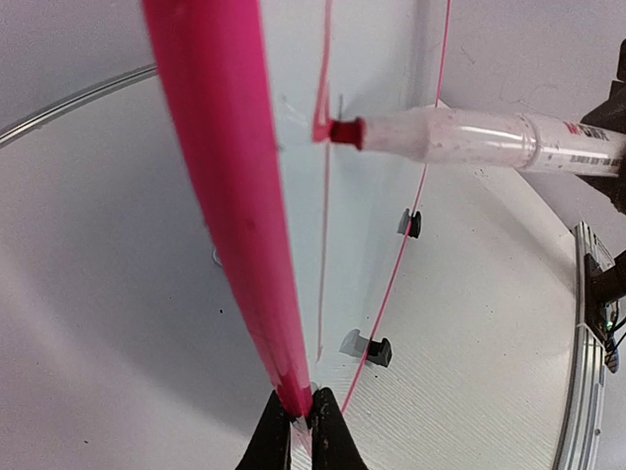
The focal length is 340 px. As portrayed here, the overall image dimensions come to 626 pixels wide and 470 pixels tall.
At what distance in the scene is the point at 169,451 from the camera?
181mm

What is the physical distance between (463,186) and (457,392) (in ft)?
1.018

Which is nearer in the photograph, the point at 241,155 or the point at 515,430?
the point at 241,155

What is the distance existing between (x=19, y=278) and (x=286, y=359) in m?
0.259

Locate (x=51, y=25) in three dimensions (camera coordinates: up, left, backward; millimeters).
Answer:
(214, 267, -225)

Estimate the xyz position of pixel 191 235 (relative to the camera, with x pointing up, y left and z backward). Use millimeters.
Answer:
(-1, 103, -273)

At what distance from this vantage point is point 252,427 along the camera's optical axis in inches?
8.36

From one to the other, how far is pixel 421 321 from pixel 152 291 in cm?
24.9

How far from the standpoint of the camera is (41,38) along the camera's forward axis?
224mm

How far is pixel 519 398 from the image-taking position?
12.34 inches

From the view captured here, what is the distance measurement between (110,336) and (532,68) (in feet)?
2.502

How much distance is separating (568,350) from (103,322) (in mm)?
587

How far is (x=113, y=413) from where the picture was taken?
179mm

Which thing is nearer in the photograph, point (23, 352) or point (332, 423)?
point (332, 423)

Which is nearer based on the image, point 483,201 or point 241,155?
point 241,155

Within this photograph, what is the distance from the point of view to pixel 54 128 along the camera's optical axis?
0.269 metres

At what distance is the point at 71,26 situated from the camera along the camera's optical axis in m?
0.246

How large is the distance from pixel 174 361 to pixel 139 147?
209mm

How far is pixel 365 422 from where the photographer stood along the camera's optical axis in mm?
245

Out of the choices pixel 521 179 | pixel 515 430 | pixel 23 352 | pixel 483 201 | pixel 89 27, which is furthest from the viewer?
pixel 521 179

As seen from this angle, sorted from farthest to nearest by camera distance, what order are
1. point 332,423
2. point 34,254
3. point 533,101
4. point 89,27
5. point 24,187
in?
point 533,101
point 89,27
point 24,187
point 34,254
point 332,423

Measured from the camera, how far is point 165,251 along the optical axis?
25.6 cm

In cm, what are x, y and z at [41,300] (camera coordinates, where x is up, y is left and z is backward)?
(-5.1, 20.4, -19.3)
